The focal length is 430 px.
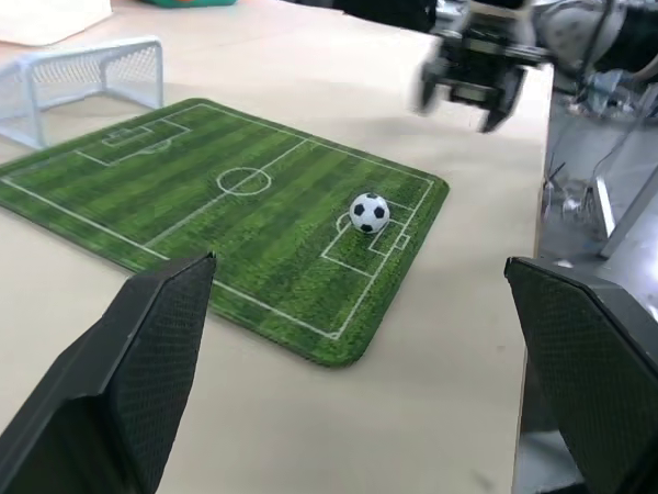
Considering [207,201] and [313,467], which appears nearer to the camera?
[313,467]

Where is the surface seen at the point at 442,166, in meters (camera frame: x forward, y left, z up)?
(0.343, -0.090, 0.064)

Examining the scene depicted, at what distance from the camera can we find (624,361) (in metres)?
0.064

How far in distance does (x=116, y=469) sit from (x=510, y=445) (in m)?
0.135

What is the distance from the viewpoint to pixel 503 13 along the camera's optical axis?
30.1 centimetres

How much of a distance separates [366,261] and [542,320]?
14.3cm

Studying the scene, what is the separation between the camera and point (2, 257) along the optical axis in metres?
0.197

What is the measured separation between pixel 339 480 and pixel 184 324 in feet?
0.272

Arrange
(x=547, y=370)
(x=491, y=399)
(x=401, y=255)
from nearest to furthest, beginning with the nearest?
1. (x=547, y=370)
2. (x=491, y=399)
3. (x=401, y=255)

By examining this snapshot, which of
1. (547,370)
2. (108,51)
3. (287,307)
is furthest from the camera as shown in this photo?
(108,51)

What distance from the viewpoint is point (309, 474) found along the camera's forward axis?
0.441 feet

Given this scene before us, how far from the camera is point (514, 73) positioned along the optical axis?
324 millimetres

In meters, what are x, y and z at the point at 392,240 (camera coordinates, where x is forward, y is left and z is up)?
(0.247, -0.036, 0.003)

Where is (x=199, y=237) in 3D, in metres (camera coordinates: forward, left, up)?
(0.227, 0.068, 0.005)

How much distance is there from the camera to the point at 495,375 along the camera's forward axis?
17.5cm

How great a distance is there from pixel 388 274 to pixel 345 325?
46 millimetres

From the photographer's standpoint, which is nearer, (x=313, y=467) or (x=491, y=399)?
(x=313, y=467)

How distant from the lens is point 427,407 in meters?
0.159

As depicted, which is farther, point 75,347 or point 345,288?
point 345,288

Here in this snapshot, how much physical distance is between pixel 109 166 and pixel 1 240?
0.084 metres

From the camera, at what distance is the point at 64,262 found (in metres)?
0.200

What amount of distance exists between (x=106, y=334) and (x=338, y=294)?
14.6cm

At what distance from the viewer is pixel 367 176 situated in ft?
1.015
